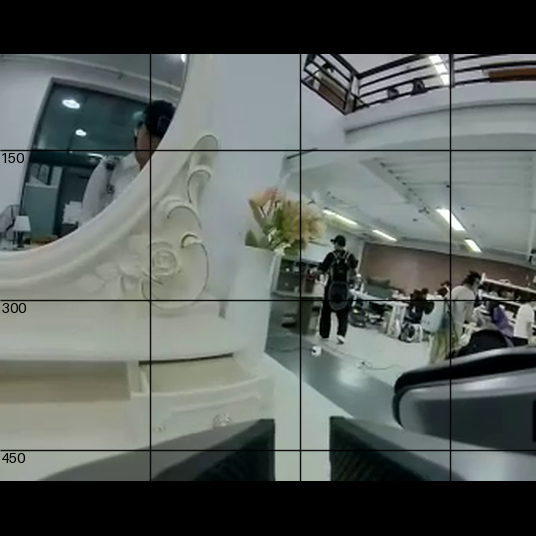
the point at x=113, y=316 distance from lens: 35.9 centimetres.
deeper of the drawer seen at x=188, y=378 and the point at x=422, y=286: The point at x=422, y=286.
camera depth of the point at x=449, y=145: 180.8 centimetres.
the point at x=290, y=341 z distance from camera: 286.8 centimetres.
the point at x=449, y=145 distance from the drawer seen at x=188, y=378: 268.0 centimetres.
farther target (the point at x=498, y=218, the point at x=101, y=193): The point at x=498, y=218.
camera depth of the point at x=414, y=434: 6.1 centimetres.
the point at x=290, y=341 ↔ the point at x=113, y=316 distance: 270.1 centimetres.
